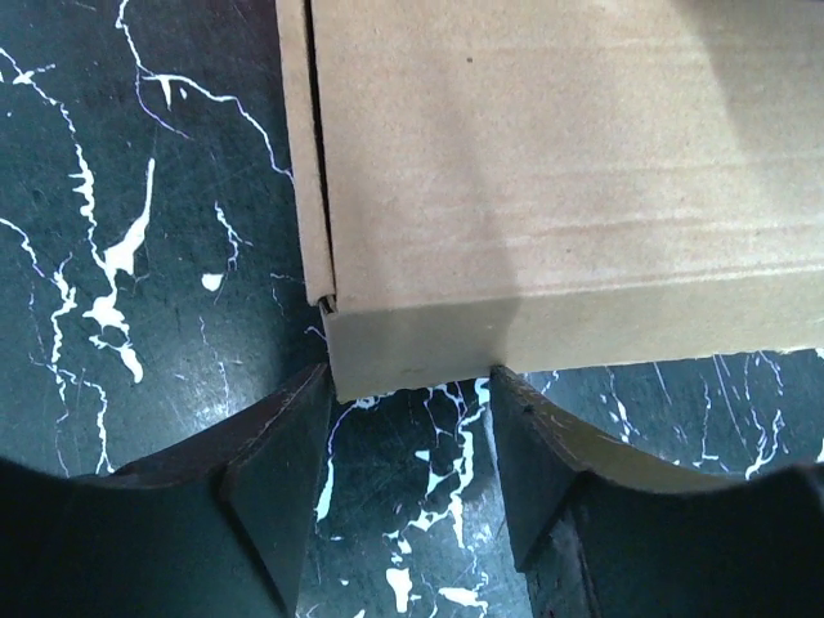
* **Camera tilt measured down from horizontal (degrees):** 82
